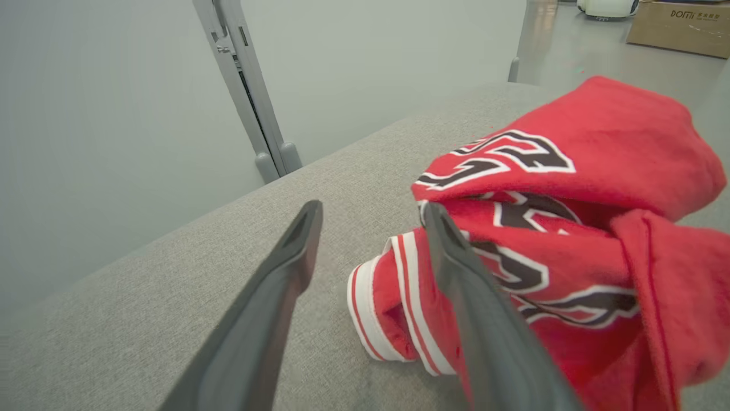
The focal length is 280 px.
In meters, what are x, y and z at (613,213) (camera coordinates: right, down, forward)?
(0.102, 0.006, 0.110)

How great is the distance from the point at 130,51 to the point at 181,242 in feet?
1.274

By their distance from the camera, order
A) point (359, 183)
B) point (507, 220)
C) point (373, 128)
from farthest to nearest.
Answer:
point (373, 128) → point (359, 183) → point (507, 220)

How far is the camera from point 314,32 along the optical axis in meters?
0.623

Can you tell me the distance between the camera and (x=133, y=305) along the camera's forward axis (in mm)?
229

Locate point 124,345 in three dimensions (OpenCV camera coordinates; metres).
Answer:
(-0.179, 0.111, 0.199)

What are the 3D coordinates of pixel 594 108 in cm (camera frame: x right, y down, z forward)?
(11.3, -4.4, 13.2)

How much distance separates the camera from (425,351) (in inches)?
5.64

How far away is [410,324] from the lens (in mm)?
144

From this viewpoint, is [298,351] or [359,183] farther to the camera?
[359,183]

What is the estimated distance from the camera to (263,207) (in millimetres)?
316

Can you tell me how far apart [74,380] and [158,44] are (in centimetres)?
51.1

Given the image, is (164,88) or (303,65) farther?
(303,65)

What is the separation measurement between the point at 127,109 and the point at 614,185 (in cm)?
65.9

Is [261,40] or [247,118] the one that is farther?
[247,118]

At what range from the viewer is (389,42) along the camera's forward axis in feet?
2.473

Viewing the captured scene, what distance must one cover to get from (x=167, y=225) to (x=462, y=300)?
2.338ft

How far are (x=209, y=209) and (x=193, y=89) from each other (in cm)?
27.5

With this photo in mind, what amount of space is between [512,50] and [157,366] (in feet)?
4.468

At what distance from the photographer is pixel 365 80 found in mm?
765

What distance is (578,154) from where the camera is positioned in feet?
0.373

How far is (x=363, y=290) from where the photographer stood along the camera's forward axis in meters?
0.165

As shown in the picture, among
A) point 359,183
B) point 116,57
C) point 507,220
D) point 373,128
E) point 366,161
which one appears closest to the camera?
point 507,220
